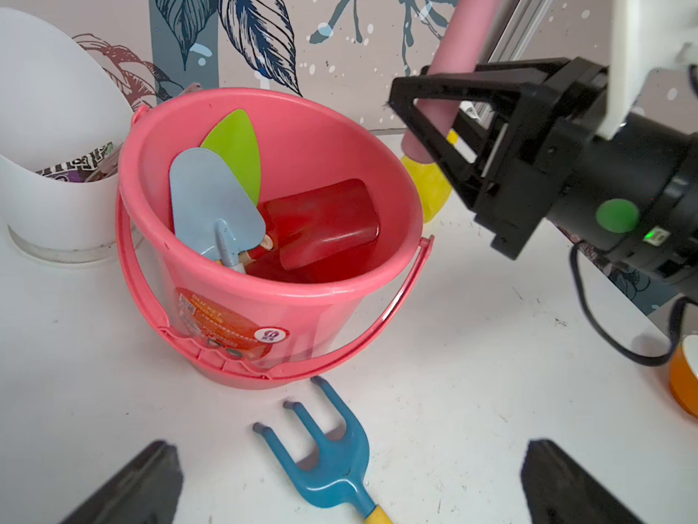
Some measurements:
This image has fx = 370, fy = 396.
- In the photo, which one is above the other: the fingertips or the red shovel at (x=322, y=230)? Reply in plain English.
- In the photo, the red shovel at (x=322, y=230) is above the fingertips.
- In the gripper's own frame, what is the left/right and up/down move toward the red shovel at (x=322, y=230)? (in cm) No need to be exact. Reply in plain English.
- The sideways and vertical offset from the gripper's axis to the red shovel at (x=322, y=230) is 3cm left and 5cm down.
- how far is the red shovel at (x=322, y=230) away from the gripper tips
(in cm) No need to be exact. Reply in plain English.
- The separation between the fingertips and the red shovel at (x=322, y=230) measures 24cm.
